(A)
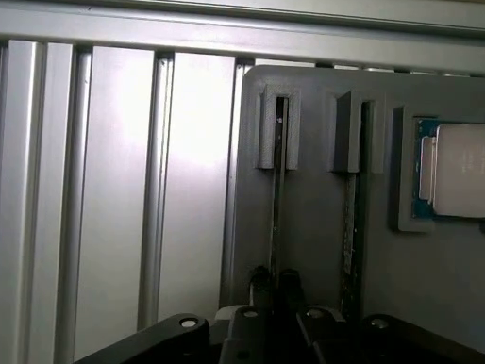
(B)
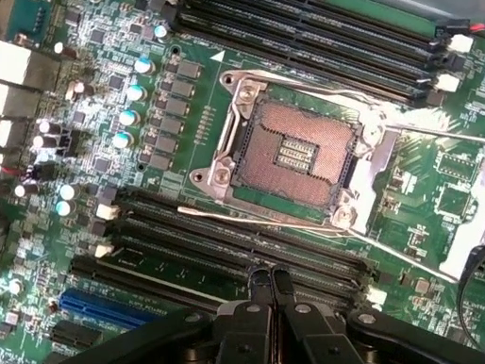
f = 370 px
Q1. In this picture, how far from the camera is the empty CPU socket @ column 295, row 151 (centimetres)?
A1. 20.2

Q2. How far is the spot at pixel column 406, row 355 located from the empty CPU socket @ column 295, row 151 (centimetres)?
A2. 12.6

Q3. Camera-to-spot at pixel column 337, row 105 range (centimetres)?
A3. 20.0

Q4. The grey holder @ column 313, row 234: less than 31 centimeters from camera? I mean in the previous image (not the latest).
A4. yes

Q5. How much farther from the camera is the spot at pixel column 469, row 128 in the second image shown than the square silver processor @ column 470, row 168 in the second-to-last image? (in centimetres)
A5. 3.5

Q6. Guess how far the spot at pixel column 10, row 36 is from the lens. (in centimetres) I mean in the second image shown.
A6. 18.7

